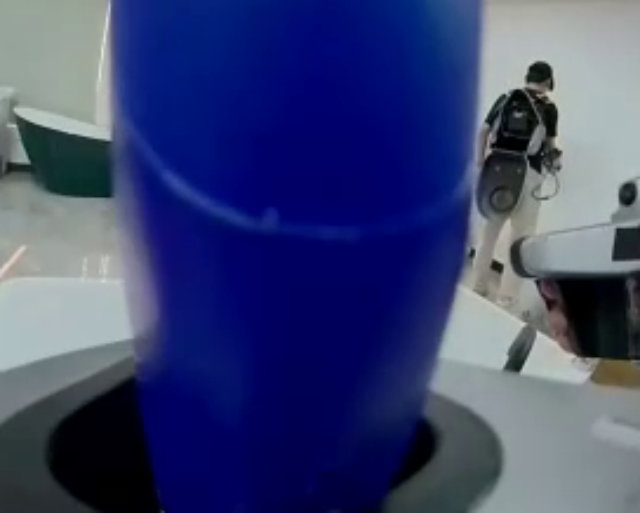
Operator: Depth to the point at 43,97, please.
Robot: 97 in
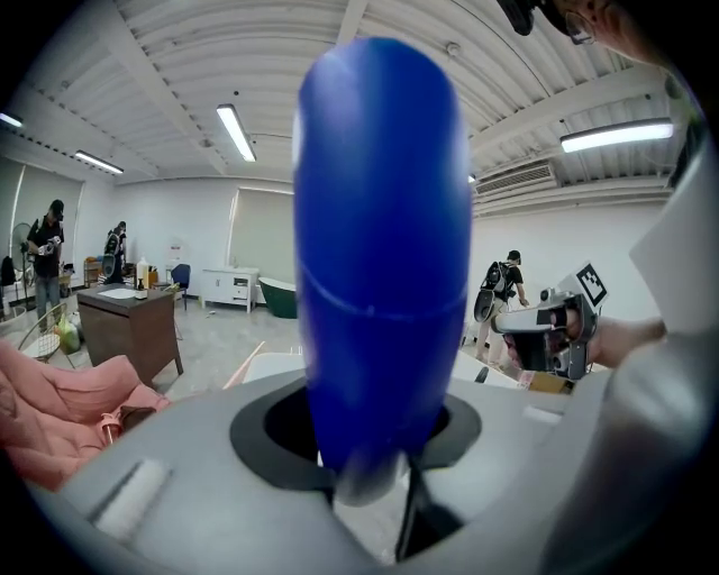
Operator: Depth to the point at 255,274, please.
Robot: 122 in
